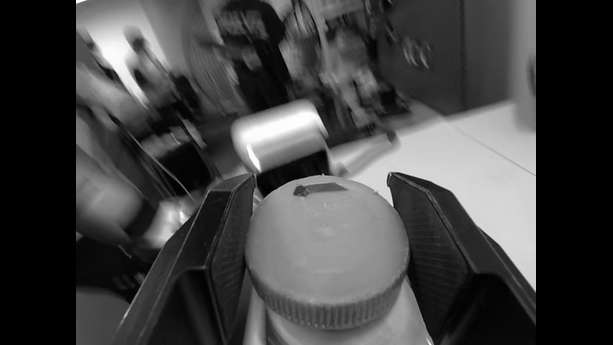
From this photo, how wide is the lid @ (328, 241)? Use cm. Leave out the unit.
4
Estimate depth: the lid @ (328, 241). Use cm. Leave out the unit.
7
